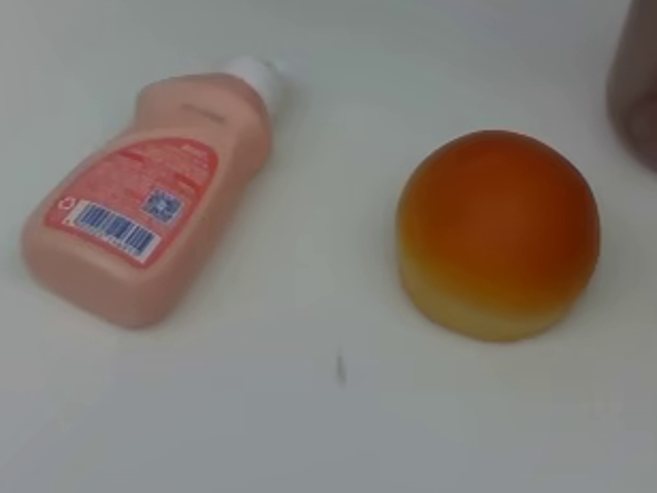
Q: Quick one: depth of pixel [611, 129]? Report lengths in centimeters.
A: approx. 51.1cm
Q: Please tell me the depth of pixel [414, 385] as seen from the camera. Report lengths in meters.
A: approx. 0.430m
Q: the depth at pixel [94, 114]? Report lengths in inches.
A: approx. 19.6in
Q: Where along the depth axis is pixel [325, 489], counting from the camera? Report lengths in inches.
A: approx. 15.9in
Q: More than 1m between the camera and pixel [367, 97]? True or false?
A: false
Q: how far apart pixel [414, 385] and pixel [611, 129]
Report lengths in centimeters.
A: approx. 14.6cm
